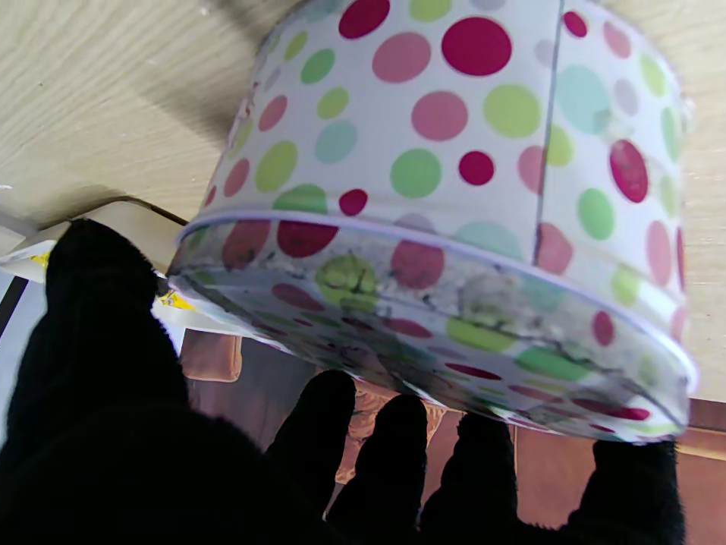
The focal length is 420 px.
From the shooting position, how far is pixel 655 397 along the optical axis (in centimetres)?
7.2

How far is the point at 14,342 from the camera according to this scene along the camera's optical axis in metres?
0.836

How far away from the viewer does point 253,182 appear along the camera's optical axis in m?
0.082

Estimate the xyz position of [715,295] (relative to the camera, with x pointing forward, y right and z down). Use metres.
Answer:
(0.216, 0.171, 0.012)

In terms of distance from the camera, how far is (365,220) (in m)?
0.070

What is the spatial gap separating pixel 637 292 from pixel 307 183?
0.060m

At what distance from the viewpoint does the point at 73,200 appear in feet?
0.929

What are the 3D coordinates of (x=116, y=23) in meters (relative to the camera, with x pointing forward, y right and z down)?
(0.121, -0.076, -0.077)

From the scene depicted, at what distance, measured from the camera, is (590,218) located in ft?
0.245

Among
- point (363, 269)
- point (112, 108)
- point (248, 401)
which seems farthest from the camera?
point (248, 401)

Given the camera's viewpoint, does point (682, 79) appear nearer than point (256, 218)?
No

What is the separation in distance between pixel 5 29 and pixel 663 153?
0.199 m

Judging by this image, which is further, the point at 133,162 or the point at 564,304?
the point at 133,162

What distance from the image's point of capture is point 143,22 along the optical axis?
0.120m

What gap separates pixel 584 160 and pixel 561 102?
12 millimetres

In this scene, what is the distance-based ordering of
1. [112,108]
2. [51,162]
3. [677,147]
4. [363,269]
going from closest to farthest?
[363,269] < [677,147] < [112,108] < [51,162]

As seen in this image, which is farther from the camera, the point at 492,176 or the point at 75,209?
the point at 75,209

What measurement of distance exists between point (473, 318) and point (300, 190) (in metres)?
0.037

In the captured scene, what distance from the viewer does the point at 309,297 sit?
0.244ft

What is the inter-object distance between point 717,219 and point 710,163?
37 millimetres

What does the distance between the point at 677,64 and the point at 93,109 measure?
0.666ft

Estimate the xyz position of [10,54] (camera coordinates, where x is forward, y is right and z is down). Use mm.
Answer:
(144, -133, -82)

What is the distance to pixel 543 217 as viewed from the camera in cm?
7.2
